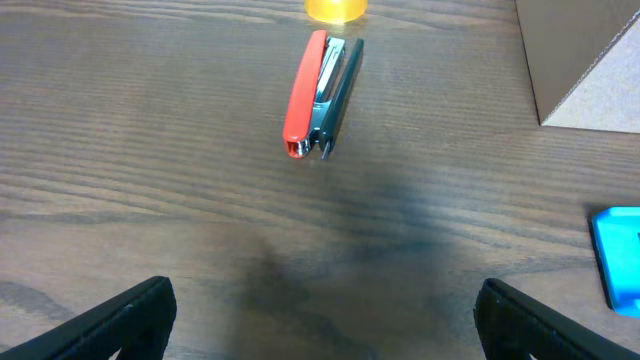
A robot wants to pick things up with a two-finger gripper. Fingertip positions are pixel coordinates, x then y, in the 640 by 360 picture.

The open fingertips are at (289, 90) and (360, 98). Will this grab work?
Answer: Yes

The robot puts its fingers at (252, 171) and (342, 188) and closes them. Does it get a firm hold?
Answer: No

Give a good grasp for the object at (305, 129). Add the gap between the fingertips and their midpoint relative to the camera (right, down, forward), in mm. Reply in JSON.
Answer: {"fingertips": [[285, 87], [364, 98]], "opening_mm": 57, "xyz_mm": [1, -62, 228]}

